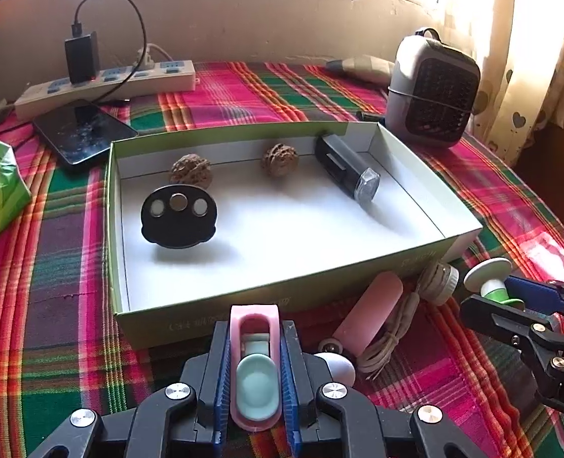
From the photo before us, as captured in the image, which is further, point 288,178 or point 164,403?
point 288,178

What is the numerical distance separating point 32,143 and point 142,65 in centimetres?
18.1

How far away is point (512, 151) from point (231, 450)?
1.06 metres

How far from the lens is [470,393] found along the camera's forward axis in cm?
14.3

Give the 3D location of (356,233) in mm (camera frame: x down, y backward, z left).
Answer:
(3, -219, -54)

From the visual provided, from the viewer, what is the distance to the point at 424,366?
0.15 meters

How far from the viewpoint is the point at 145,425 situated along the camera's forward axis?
0.186ft

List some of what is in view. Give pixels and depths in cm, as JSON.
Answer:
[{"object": "heater", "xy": [431, 94], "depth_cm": 30.5}, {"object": "black flashlight", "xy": [348, 168], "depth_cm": 23.8}, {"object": "power strip", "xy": [107, 84], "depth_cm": 31.8}, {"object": "open green box", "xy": [279, 292], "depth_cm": 14.2}, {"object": "teal insert", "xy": [254, 363], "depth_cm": 9.7}, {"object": "phone", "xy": [84, 130], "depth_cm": 25.6}]

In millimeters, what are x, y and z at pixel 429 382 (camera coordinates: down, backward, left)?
(84, -147, -86)

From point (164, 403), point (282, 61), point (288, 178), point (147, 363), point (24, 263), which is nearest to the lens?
point (164, 403)

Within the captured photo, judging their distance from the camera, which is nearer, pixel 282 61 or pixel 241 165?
pixel 241 165

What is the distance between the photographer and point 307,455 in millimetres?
62

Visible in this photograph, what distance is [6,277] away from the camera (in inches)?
5.59

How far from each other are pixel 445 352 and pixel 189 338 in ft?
0.49

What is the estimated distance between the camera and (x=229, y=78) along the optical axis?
42.5 cm

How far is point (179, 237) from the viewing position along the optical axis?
0.17 m

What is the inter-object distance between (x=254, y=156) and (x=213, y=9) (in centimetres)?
38.1

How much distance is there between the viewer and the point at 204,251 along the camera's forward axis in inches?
7.27
